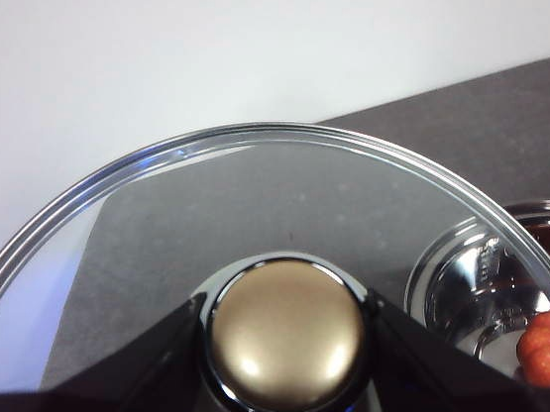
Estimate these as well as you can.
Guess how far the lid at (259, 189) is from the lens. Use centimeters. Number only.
76
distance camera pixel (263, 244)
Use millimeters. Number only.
646
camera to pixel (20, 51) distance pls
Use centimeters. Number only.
73
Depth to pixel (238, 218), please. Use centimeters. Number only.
71
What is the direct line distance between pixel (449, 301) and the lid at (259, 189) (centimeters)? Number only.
43
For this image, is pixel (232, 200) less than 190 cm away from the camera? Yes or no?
Yes
